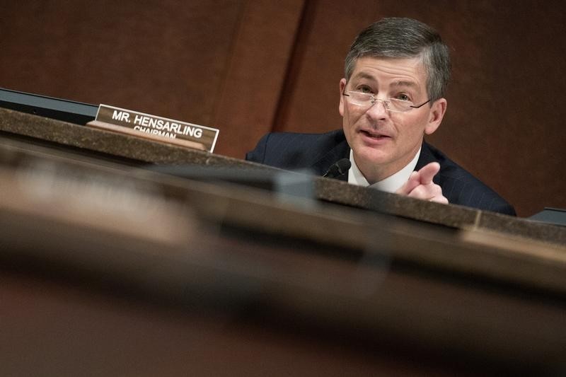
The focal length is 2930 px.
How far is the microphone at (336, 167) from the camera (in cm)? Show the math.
Opposite edges: (324, 177), (349, 159)
Real size parallel to the image plane ≈ 4.4 cm
Apparent size = √((349 − 324)² + (177 − 159)²) = 31 px
Depth = focal length × real size ÷ apparent size = 2930 × 4.4 ÷ 31 = 415.9 cm
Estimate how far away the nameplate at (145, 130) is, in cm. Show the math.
Opposite edges: (95, 114), (215, 141)
Real size parallel to the image plane ≈ 17.4 cm
Apparent size = √((215 − 95)² + (141 − 114)²) = 123 px
Depth = focal length × real size ÷ apparent size = 2930 × 17.4 ÷ 123 = 414.5 cm
